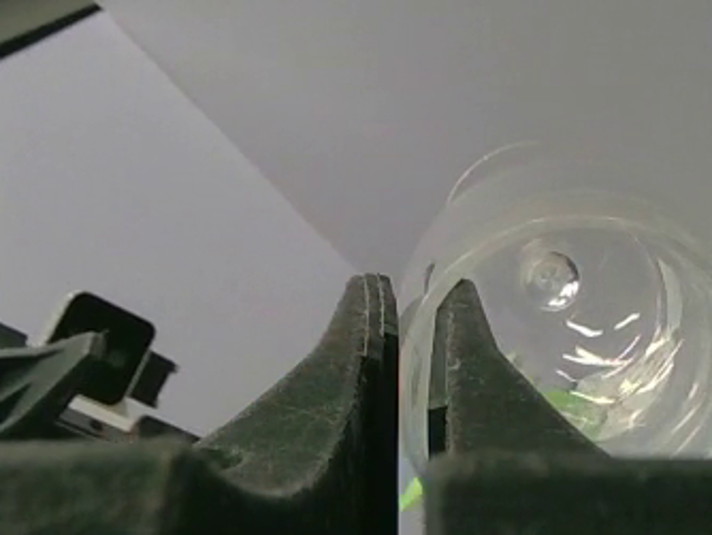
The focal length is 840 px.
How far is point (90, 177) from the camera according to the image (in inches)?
38.72

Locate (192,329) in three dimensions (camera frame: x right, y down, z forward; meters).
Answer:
(-0.180, 0.067, 0.973)

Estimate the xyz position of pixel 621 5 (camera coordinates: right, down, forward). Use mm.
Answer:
(223, -221, 670)

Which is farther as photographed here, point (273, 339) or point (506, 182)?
point (273, 339)

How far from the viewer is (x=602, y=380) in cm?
18.2

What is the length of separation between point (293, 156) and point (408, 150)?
17.8cm

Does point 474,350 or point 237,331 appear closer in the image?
point 474,350

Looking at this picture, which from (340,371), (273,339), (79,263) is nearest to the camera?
(340,371)

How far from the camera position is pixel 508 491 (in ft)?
0.11

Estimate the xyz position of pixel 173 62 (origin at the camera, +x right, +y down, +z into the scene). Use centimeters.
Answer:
(-22.4, -25.4, 104.9)

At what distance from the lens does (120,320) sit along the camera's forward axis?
401 millimetres

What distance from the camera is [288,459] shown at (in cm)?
7.6

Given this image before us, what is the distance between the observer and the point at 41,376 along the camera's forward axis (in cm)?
25.9

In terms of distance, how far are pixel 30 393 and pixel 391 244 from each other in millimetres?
789

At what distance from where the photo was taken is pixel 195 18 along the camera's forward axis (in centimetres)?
97.7

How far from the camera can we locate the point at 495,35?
2.490 feet

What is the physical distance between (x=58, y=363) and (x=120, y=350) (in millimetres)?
144

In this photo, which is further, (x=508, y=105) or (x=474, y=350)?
(x=508, y=105)

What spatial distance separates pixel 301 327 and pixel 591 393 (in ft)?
2.84

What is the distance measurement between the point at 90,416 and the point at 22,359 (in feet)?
0.28

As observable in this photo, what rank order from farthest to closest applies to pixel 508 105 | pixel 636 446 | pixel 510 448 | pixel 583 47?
pixel 508 105 → pixel 583 47 → pixel 636 446 → pixel 510 448

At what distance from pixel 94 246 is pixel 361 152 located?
0.31 metres

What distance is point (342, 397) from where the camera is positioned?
93mm
